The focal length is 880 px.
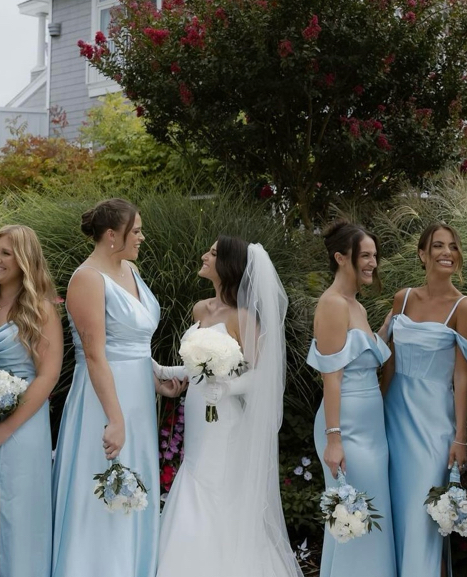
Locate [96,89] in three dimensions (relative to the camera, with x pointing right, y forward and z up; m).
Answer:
(-3.08, 19.59, 4.48)

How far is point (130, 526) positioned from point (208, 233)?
2991mm

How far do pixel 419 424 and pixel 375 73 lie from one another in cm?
414

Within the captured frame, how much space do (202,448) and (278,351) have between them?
26.9 inches

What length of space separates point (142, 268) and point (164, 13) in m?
2.83

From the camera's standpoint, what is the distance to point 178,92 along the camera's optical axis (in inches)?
318

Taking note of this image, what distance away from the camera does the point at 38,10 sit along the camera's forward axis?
22.8m

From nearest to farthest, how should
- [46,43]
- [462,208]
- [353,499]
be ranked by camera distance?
[353,499] → [462,208] → [46,43]

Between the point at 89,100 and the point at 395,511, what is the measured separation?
661 inches

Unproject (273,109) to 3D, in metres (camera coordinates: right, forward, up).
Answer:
(0.37, 8.04, 1.64)

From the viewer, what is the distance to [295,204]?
8614mm

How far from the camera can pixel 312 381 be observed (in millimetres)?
6470

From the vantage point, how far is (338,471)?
4.52 meters

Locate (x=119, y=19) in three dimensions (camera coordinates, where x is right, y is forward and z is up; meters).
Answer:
(-1.12, 8.55, 2.65)

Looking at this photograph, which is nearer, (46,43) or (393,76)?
(393,76)

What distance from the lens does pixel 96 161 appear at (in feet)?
36.0

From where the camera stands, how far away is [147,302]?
489 centimetres

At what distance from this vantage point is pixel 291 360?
6582mm

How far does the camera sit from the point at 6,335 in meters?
4.48

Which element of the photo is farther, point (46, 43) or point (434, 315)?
point (46, 43)

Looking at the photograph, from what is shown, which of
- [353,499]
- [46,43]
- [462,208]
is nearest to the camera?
[353,499]

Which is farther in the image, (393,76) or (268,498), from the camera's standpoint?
(393,76)

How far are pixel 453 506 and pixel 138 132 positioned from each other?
743 cm
